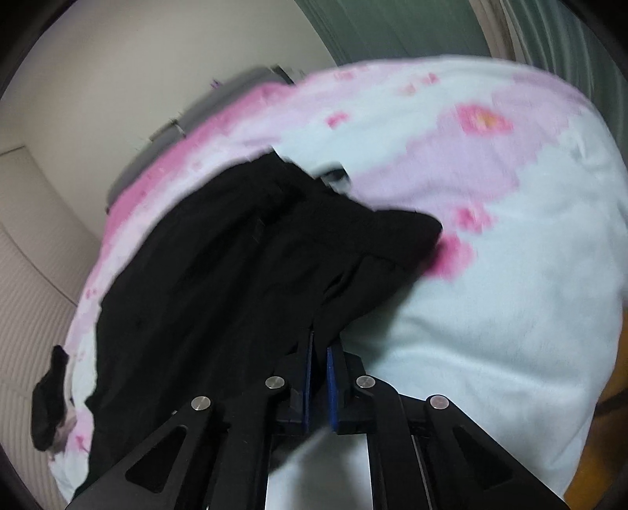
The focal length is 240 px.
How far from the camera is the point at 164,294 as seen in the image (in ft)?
0.852

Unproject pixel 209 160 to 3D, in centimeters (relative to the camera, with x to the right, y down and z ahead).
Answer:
(-28.4, -28.7, 54.3)

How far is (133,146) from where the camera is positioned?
4.874 feet

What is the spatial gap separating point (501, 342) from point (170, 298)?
317mm

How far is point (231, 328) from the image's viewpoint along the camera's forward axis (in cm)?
20.2

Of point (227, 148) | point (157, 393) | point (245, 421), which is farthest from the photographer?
point (227, 148)

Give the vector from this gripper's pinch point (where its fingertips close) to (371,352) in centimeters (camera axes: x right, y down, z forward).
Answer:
(3.0, 1.2, 0.5)

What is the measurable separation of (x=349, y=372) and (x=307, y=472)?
73mm

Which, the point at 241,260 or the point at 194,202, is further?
the point at 194,202

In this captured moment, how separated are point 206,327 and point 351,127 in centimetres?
33.4

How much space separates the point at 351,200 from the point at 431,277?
0.110 meters

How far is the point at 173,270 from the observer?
10.90 inches

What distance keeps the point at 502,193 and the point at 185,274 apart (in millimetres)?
343

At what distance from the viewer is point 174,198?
49.0cm

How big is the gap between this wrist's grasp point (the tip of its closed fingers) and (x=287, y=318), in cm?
4.6

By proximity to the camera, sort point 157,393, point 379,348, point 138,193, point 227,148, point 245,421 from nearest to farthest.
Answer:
point 245,421 → point 379,348 → point 157,393 → point 227,148 → point 138,193

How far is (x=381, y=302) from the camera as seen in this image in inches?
5.41

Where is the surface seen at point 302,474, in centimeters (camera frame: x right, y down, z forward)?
(-0.8, 11.1, 9.6)

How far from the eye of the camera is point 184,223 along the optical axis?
0.321 meters

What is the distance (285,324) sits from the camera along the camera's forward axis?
0.168 m

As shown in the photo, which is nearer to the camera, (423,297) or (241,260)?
(423,297)

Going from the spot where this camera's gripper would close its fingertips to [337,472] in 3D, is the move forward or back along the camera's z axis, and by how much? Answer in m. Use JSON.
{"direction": "back", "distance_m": 0.038}

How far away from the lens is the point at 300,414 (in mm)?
64

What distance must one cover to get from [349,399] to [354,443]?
0.053 meters

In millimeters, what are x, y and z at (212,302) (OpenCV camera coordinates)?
(-104, 32, 221)

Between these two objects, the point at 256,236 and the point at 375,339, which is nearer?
the point at 375,339

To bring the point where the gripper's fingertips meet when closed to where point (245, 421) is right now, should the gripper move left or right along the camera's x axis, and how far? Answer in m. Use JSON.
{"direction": "left", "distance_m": 0.022}
